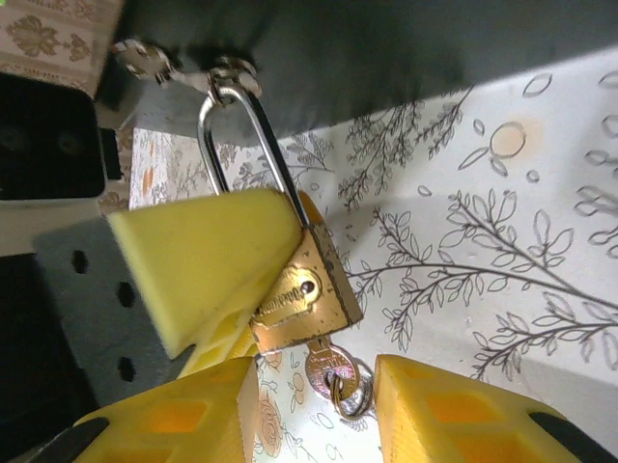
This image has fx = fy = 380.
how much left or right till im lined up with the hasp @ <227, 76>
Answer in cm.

2.5 centimeters left, roughly.

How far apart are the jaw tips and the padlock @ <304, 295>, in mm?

21 millimeters from the fingertips.

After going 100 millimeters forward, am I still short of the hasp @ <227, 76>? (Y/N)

N

